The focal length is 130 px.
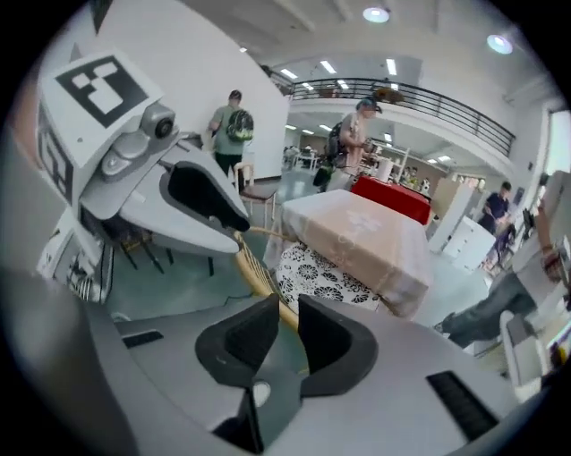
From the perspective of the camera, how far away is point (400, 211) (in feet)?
3.066

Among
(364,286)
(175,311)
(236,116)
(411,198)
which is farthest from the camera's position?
(236,116)

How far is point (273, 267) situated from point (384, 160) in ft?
5.198

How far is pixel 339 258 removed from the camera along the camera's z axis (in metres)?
0.449

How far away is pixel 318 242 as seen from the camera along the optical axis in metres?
0.500

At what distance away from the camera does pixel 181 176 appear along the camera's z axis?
0.347ft

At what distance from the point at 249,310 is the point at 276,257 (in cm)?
67.7

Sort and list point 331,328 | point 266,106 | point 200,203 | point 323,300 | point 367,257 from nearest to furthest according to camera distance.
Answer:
point 331,328 < point 323,300 < point 200,203 < point 367,257 < point 266,106

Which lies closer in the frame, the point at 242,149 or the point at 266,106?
the point at 242,149

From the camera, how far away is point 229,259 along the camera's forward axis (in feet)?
3.714

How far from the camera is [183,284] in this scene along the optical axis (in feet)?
2.776

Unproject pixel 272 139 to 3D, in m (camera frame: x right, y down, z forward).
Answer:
(-0.314, -2.106, 2.878)

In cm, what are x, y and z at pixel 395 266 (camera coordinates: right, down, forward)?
(31.5, 11.2, 31.6)

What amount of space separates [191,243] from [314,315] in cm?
10.4

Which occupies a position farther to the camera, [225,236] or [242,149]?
[242,149]

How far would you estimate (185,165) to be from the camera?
0.099 meters

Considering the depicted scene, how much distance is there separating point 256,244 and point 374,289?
1.158 m

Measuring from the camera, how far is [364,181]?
1.108 meters

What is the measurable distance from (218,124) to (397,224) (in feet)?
6.821

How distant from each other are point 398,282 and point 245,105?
10.242 feet

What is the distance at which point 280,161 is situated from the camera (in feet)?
11.252

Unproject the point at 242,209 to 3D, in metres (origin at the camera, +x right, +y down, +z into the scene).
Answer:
(-0.046, -0.019, 0.138)

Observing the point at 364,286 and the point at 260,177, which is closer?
the point at 364,286
